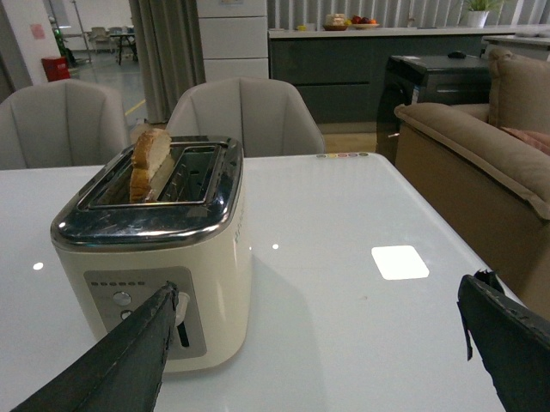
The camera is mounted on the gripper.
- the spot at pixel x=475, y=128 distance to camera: 1.271 meters.
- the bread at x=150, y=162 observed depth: 0.332 meters.
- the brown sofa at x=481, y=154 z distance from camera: 1.155 meters.
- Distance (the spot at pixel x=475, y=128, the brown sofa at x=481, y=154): 0.172 meters.
